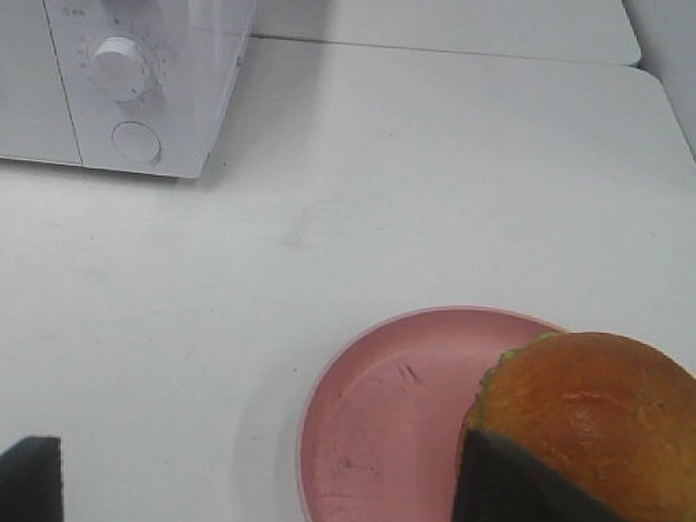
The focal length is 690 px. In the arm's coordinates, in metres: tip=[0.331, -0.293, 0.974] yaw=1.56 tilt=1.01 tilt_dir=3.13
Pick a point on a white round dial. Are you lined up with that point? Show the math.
White round dial: pixel (120, 66)
Where the gripper would land if it went straight down: below the image
Gap right in the image ≈ -0.083 m
Gap up in the image ≈ 0.338 m
Image right, in the arm's axes = (cos(yaw), sin(yaw)) = (cos(1.56), sin(1.56)) = (0.011, 1.000)
Image up, in the arm's axes = (-sin(yaw), cos(yaw)) = (-1.000, 0.011)
Move = gap right · image right + gap up · image up = -0.083 · (0.011, 1.000) + 0.338 · (-1.000, 0.011) = (-0.339, -0.079) m
New position = tip + move = (0.331, -0.293) + (-0.339, -0.079) = (-0.008, -0.372) m
Distance to move = √((-0.339)² + (-0.079)²) = 0.348 m
Lined up (within 0.02 m)? 0.348 ≥ 0.02, so no
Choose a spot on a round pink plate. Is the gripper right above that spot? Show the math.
Round pink plate: pixel (372, 468)
Where the gripper would land if it went straight down: below the image
Gap right in the image ≈ 0.069 m
Gap up in the image ≈ 0.109 m
Image right, in the arm's axes = (cos(yaw), sin(yaw)) = (cos(1.56), sin(1.56)) = (0.011, 1.000)
Image up, in the arm's axes = (-sin(yaw), cos(yaw)) = (-1.000, 0.011)
Move = gap right · image right + gap up · image up = 0.069 · (0.011, 1.000) + 0.109 · (-1.000, 0.011) = (-0.108, 0.070) m
New position = tip + move = (0.331, -0.293) + (-0.108, 0.070) = (0.223, -0.223) m
Distance to move = √((-0.108)² + 0.070²) = 0.129 m
Lined up (within 0.02 m)? 0.129 ≥ 0.02, so no
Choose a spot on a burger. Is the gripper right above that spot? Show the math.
Burger: pixel (597, 416)
Where the gripper would land if it went straight down: below the image
Gap right in the image ≈ 0.141 m
Gap up in the image ≈ 0.086 m
Image right, in the arm's axes = (cos(yaw), sin(yaw)) = (cos(1.56), sin(1.56)) = (0.011, 1.000)
Image up, in the arm's axes = (-sin(yaw), cos(yaw)) = (-1.000, 0.011)
Move = gap right · image right + gap up · image up = 0.141 · (0.011, 1.000) + 0.086 · (-1.000, 0.011) = (-0.084, 0.142) m
New position = tip + move = (0.331, -0.293) + (-0.084, 0.142) = (0.247, -0.151) m
Distance to move = √((-0.084)² + 0.142²) = 0.165 m
Lined up (within 0.02 m)? 0.165 ≥ 0.02, so no
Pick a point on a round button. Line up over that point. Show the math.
Round button: pixel (138, 142)
Where the gripper would land if it went straight down: below the image
Gap right in the image ≈ -0.081 m
Gap up in the image ≈ 0.350 m
Image right, in the arm's axes = (cos(yaw), sin(yaw)) = (cos(1.56), sin(1.56)) = (0.011, 1.000)
Image up, in the arm's axes = (-sin(yaw), cos(yaw)) = (-1.000, 0.011)
Move = gap right · image right + gap up · image up = -0.081 · (0.011, 1.000) + 0.350 · (-1.000, 0.011) = (-0.351, -0.077) m
New position = tip + move = (0.331, -0.293) + (-0.351, -0.077) = (-0.020, -0.370) m
Distance to move = √((-0.351)² + (-0.077)²) = 0.359 m
Lined up to begin with (within 0.02 m)? 0.359 ≥ 0.02, so no
